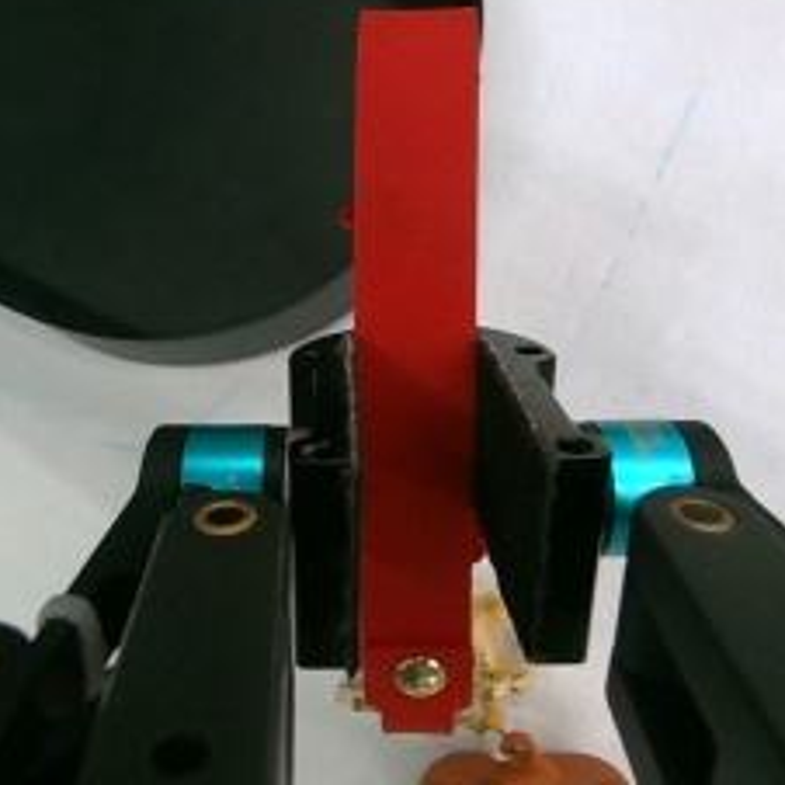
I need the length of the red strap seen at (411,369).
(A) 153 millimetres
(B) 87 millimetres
(B) 87 millimetres
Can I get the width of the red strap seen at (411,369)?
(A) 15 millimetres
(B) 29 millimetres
(A) 15 millimetres
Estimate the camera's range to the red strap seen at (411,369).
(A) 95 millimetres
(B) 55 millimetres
(A) 95 millimetres
